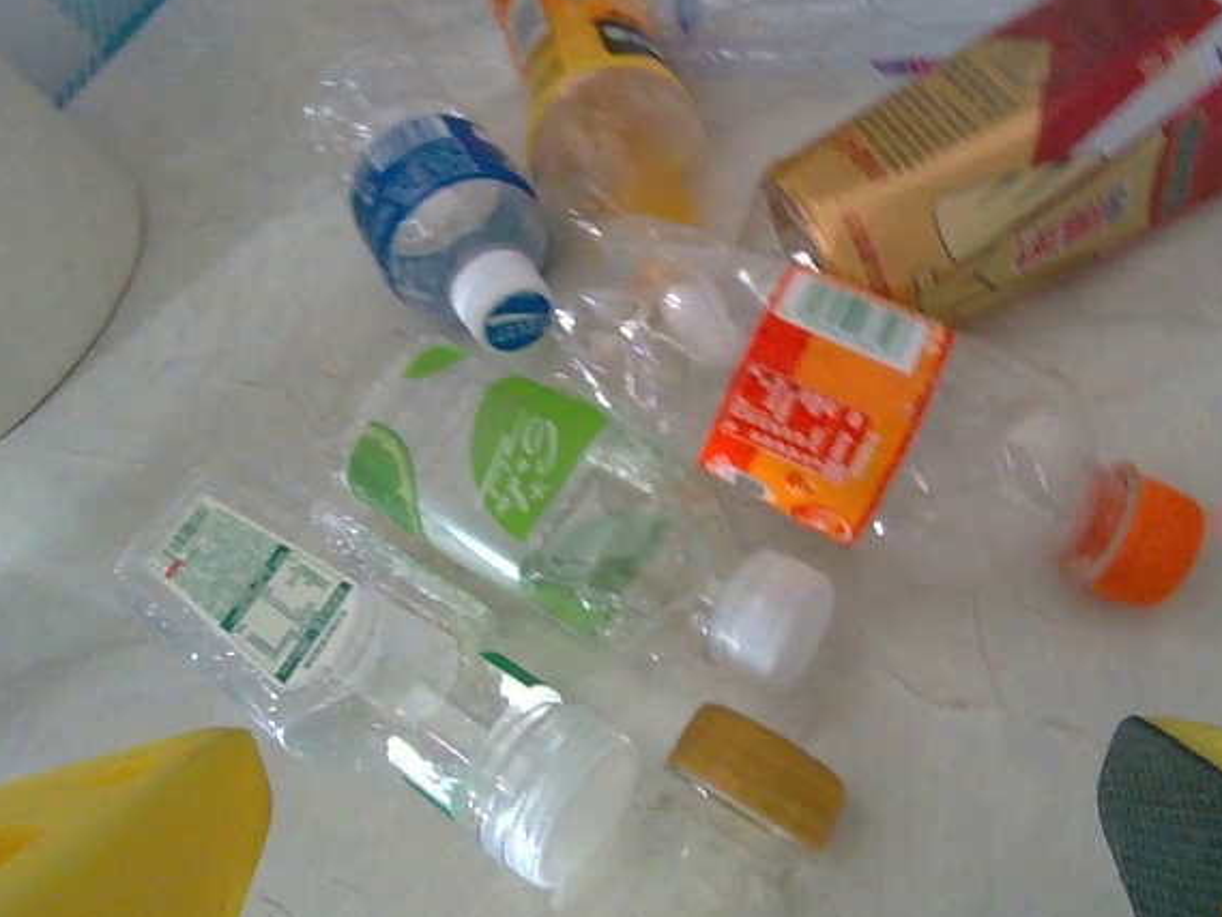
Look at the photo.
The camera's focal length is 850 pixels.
**Does the white label located at (273, 598) measure less than 4 cm from side to side? (yes/no)**
yes

**Check which of the white label located at (273, 598) and the orange NFC juice bottle is farther from the camera.**
orange NFC juice bottle

